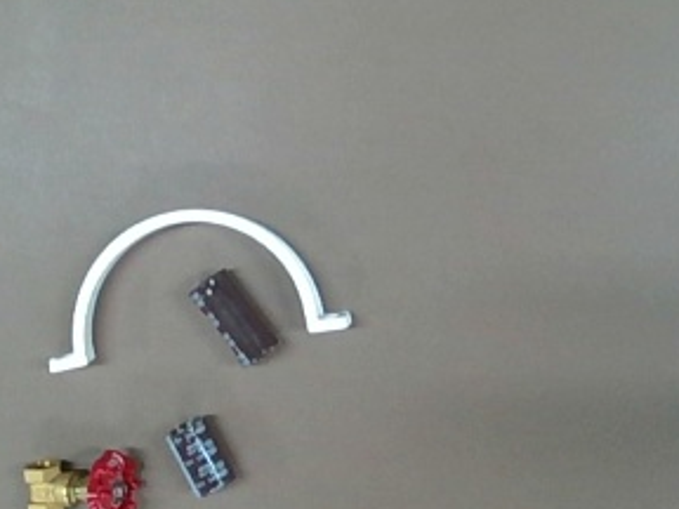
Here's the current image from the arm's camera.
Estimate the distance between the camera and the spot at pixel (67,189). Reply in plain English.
The spot at pixel (67,189) has a depth from the camera of 613 mm.
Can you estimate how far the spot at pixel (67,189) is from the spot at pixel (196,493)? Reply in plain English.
From the spot at pixel (196,493) to the spot at pixel (67,189) it is 224 mm.
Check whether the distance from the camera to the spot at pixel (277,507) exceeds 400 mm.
Yes
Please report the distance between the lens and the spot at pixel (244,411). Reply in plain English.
The spot at pixel (244,411) has a depth from the camera of 621 mm.
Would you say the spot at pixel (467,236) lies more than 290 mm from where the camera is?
Yes
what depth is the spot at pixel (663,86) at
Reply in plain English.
The photo places the spot at pixel (663,86) at a depth of 602 mm.
